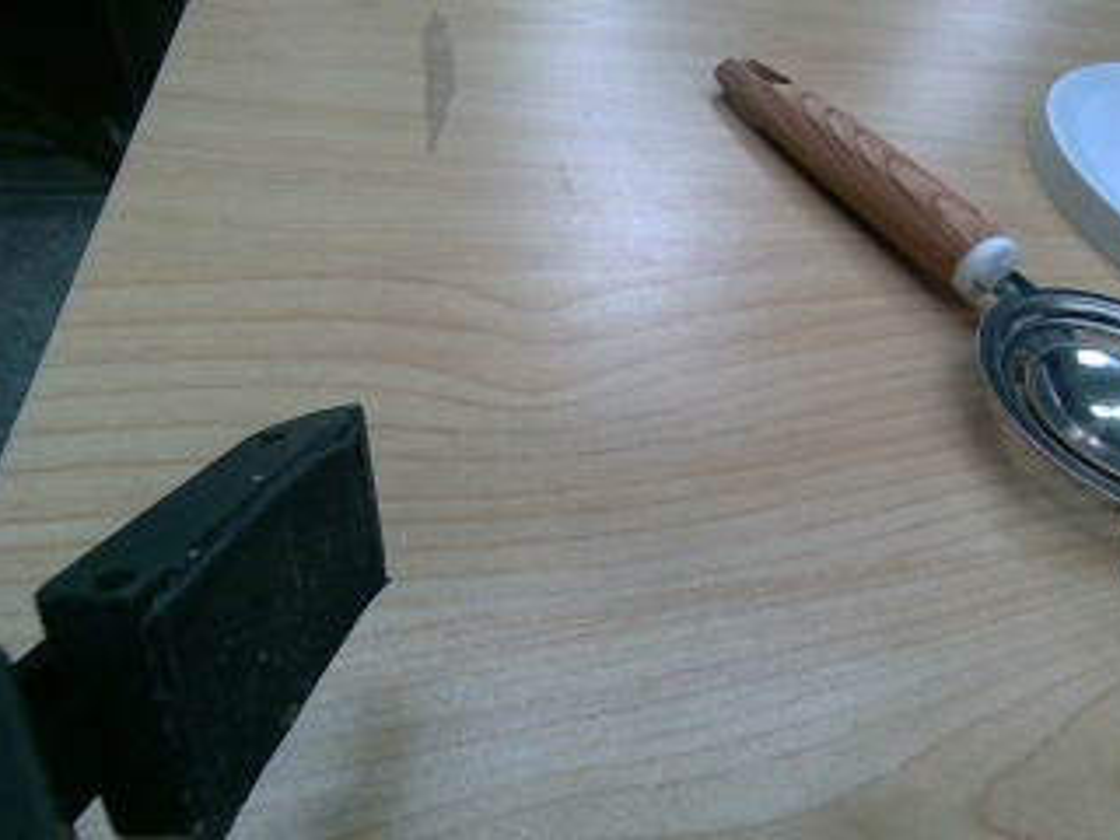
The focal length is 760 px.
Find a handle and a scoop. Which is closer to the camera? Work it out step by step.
Handle: at (929, 222), depth ~ 19.6 cm
Scoop: at (1090, 362), depth ~ 17.5 cm
Compare the depths: 17.5 < 19.6
Answer: scoop
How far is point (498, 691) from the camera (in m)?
0.114
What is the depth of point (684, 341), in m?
0.173
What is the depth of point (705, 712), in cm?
11.8
